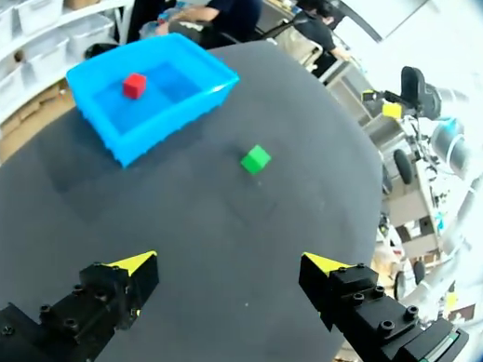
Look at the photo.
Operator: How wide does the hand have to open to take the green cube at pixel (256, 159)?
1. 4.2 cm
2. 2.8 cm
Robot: 1
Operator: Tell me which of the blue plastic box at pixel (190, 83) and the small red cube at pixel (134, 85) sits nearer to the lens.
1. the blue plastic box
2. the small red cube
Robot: 2
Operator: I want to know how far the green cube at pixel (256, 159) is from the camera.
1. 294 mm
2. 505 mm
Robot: 1
